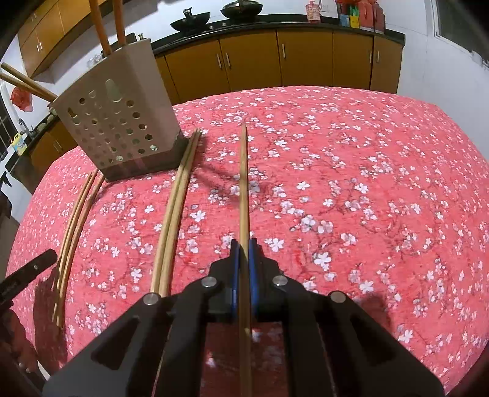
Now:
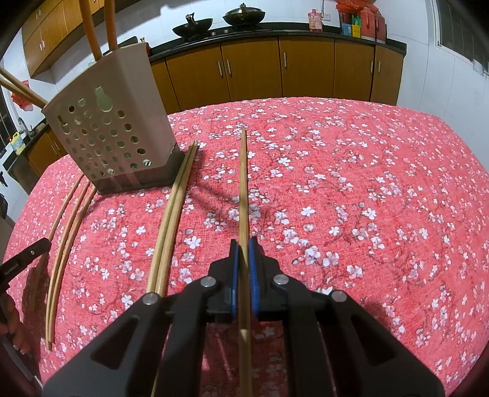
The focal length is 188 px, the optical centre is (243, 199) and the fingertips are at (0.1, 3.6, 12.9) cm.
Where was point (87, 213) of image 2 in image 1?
[96, 200]
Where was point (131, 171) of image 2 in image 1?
[139, 157]
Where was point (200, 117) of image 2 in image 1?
[201, 107]
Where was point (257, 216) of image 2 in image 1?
[256, 191]
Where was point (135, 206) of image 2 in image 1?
[143, 189]
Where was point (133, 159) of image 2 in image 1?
[141, 145]
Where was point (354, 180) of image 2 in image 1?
[347, 158]
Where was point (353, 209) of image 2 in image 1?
[345, 184]
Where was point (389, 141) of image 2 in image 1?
[383, 125]
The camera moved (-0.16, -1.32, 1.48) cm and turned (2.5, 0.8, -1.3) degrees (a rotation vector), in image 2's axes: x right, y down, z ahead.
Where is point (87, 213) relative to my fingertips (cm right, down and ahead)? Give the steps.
Same point in image 1: (96, 200)
Lens distortion: too large to triangulate
Depth ≈ 17.9 cm
Right of the camera ≈ -20.1 cm
Down from the camera ≈ 1.9 cm
From the fingertips = (right, down, depth) - fingertips = (-20.1, 1.9, 17.9) - (0.1, 3.6, 12.9) = (-20.2, -1.7, 5.0) cm
If I closed now, would that point be between the fingertips? no
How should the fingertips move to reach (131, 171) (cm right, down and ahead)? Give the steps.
Same point in image 1: (139, 157)
Lens distortion: too large to triangulate
Depth ≈ 17.2 cm
Right of the camera ≈ -11.8 cm
Down from the camera ≈ -2.9 cm
From the fingertips = (right, down, depth) - fingertips = (-11.8, -2.9, 17.2) - (0.1, 3.6, 12.9) = (-11.9, -6.5, 4.3) cm
If I closed now, would that point be between the fingertips? no
